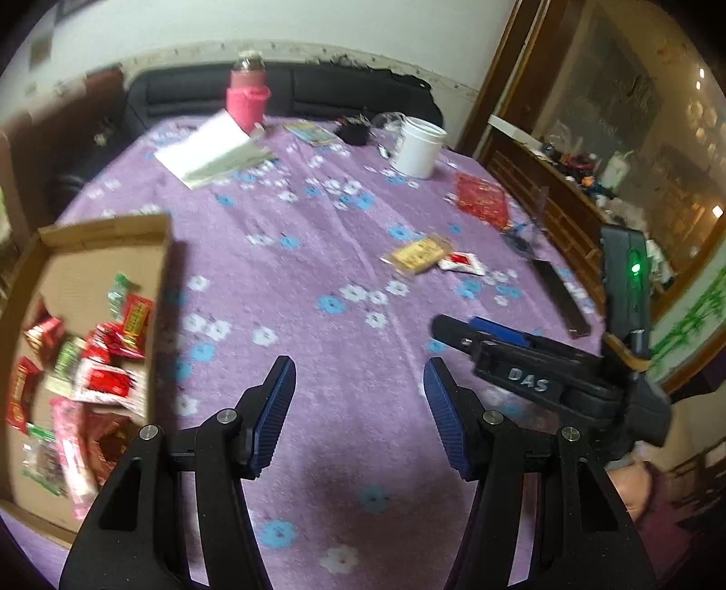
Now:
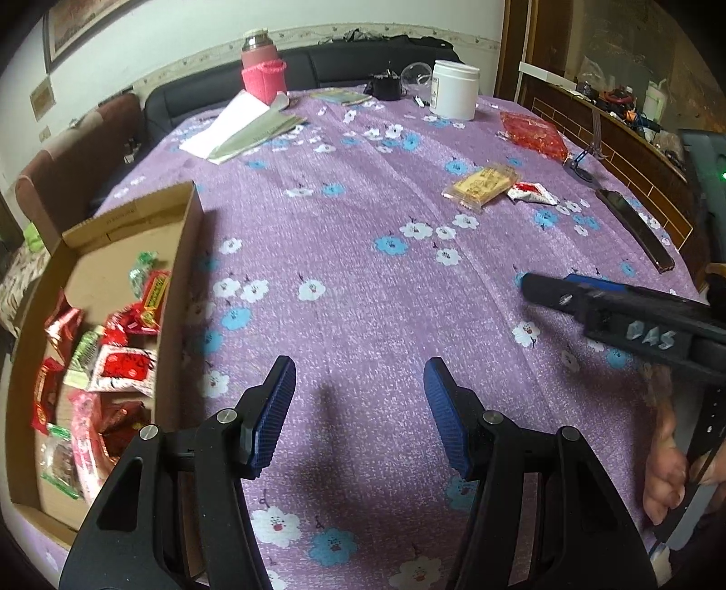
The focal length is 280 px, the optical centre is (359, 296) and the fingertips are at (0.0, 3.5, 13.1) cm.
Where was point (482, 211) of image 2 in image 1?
[413, 279]
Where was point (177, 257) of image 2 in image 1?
[157, 293]
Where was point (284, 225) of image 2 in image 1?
[244, 271]
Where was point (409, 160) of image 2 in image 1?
[359, 220]
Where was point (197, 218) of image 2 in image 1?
[169, 247]
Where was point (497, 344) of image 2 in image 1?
[404, 395]
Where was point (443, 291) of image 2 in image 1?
[367, 349]
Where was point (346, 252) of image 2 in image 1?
[294, 306]
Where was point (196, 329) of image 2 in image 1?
[168, 356]
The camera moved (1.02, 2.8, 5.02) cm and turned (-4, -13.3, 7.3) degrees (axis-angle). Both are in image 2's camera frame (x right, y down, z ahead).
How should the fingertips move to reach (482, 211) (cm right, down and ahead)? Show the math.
Match in image 1: (413, 279)
Lens distortion: too large to triangulate
Depth by eye ≈ 23.9 cm
Right of the camera ≈ 11.7 cm
Down from the camera ≈ -8.1 cm
Offset = (right, down, depth) − fingertips = (11.7, -8.1, 23.9) − (0.0, 3.5, 13.1) = (11.7, -11.6, 10.8) cm
Would closing now pinch that exact spot? no
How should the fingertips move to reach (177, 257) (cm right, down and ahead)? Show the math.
Match in image 1: (157, 293)
Lens distortion: too large to triangulate
Depth by eye ≈ 16.1 cm
Right of the camera ≈ -12.4 cm
Down from the camera ≈ -2.7 cm
Offset = (right, down, depth) − fingertips = (-12.4, -2.7, 16.1) − (0.0, 3.5, 13.1) = (-12.4, -6.2, 3.0) cm
Would closing now pinch that exact spot? no
